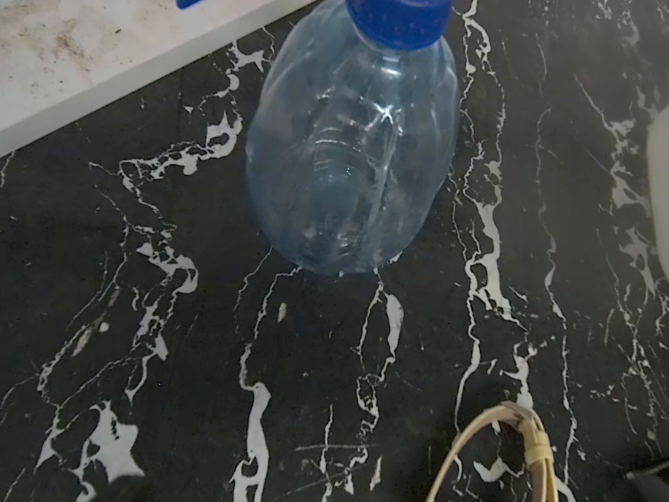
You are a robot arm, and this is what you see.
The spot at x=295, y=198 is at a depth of 18.0 centimetres.
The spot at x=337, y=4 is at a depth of 14.6 centimetres.
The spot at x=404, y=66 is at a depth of 14.3 centimetres.
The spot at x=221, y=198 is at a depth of 24.7 centimetres.
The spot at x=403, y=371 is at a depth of 23.0 centimetres.
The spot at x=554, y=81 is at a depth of 31.2 centimetres.
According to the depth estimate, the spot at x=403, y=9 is 12.5 centimetres from the camera.
